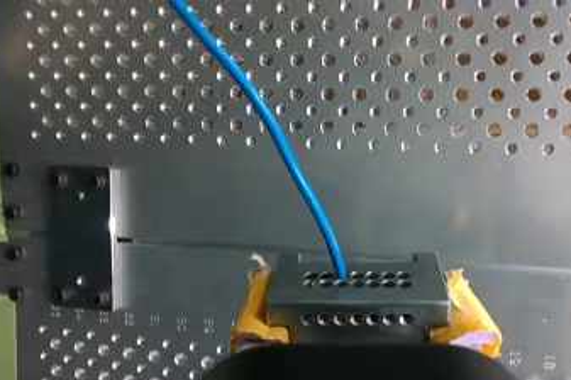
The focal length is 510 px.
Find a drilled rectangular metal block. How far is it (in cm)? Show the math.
Position in the image: (382, 306)
Edge pixels: (268, 299), (446, 297)
Apparent size = sqrt((446 - 268)^2 + (299 - 297)^2) = 178 px
True size: about 4.0 cm
Depth = focal length * true size / apparent size = 510 * 4.0 / 178 = 11.5 cm
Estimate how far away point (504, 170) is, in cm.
29.9
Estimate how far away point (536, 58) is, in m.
0.291
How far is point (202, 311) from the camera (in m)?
0.348
